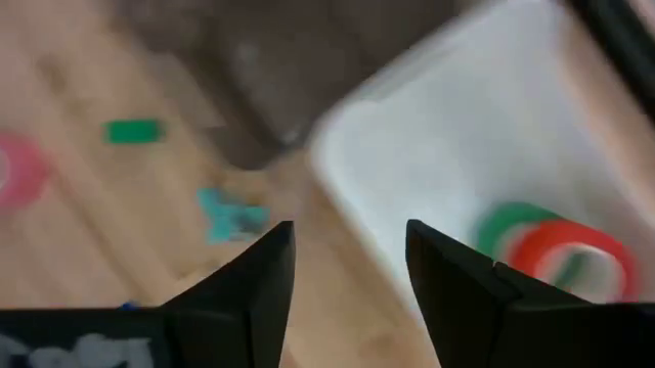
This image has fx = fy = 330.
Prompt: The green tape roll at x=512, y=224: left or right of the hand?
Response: Right.

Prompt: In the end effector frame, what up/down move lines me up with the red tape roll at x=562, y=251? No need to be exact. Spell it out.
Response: Down: seven centimetres.

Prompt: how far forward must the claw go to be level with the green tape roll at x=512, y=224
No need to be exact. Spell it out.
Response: Twelve centimetres.

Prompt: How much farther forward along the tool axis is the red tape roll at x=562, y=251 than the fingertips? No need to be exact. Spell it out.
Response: Eleven centimetres.

